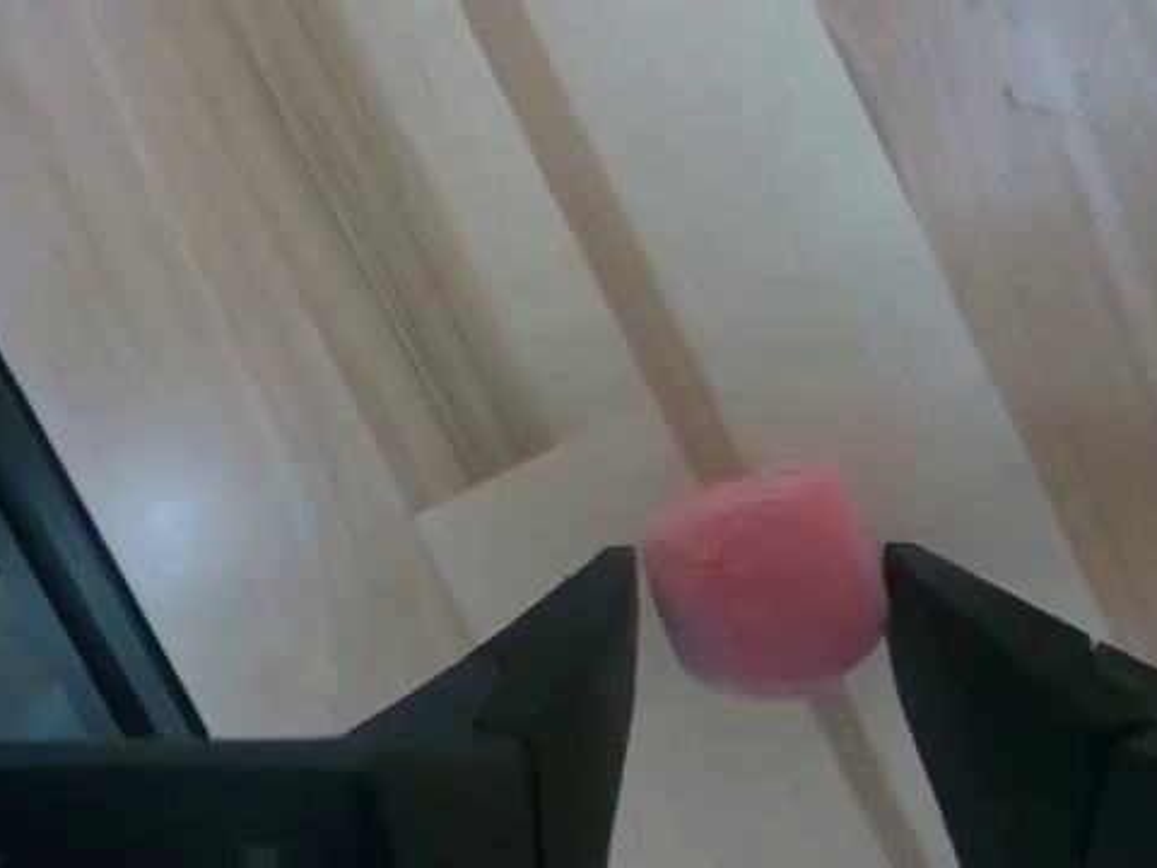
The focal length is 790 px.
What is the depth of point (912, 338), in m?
0.110
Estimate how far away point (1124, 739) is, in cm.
5.7
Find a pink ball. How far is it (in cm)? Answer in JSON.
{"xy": [758, 553], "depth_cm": 9.9}
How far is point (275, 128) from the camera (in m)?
0.122
